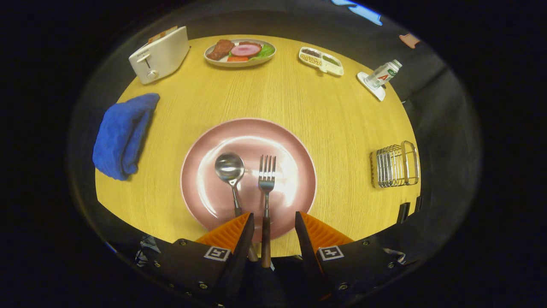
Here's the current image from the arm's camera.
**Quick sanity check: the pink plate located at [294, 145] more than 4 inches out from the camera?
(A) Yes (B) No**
A

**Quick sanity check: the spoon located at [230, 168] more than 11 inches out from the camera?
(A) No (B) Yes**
A

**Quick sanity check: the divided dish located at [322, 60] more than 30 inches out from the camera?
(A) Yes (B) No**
B

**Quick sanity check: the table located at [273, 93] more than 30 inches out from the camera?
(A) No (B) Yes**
A

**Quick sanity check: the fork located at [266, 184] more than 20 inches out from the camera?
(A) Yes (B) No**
B

